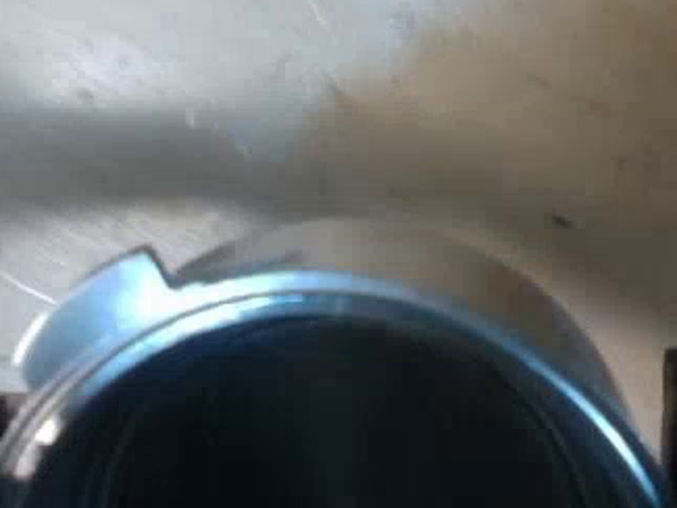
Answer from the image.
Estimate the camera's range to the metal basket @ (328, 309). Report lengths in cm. 10.1 centimetres.
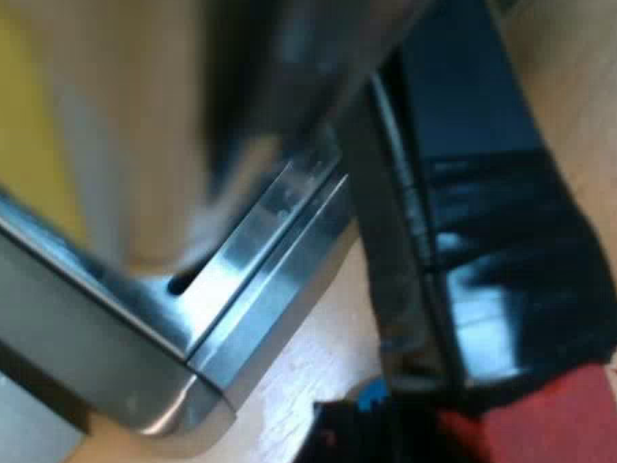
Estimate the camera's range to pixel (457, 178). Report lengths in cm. 11.1 centimetres.
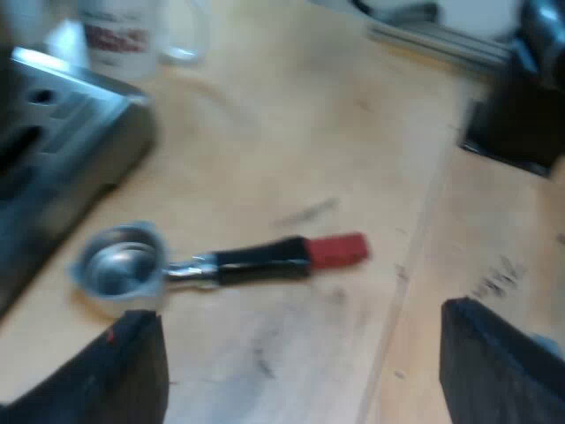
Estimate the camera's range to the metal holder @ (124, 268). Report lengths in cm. 38.0 centimetres.
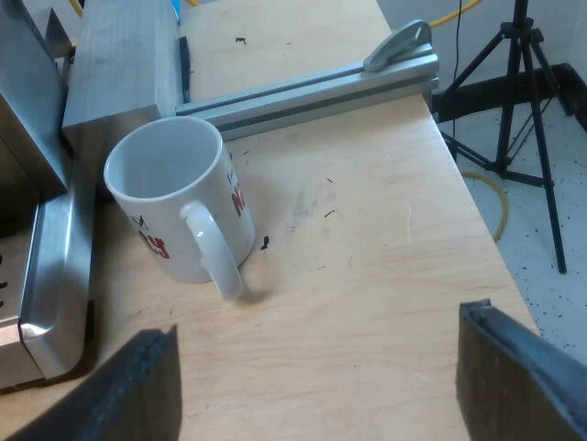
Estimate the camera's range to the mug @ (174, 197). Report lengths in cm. 35.1 centimetres.
